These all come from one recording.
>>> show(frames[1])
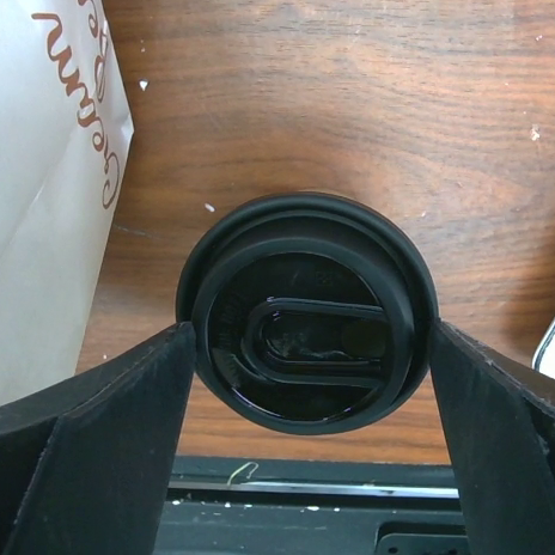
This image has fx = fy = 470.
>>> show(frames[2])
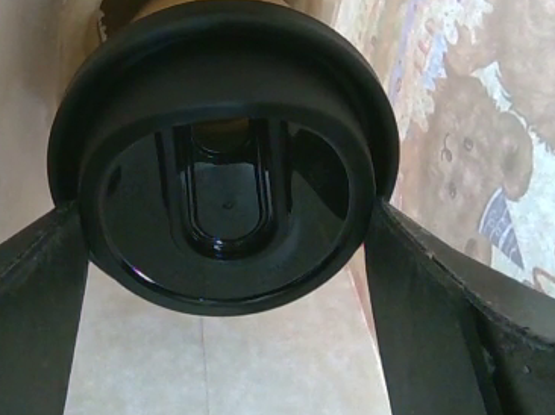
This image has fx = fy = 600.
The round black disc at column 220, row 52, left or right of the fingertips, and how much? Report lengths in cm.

Best guess: 0.1 centimeters to the left.

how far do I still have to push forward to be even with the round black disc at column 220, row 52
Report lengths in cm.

1.6 centimeters forward.

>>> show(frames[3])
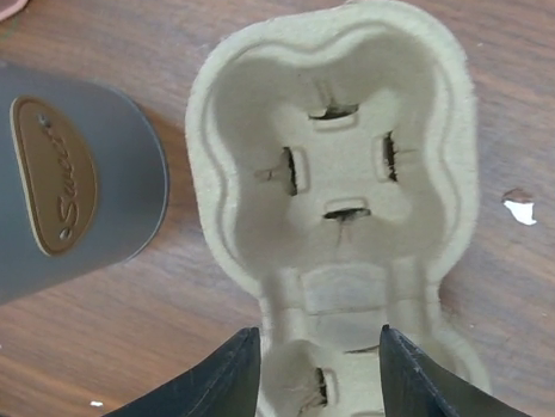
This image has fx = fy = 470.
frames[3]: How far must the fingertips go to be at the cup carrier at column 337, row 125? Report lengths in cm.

My estimate: 10.0 centimeters.

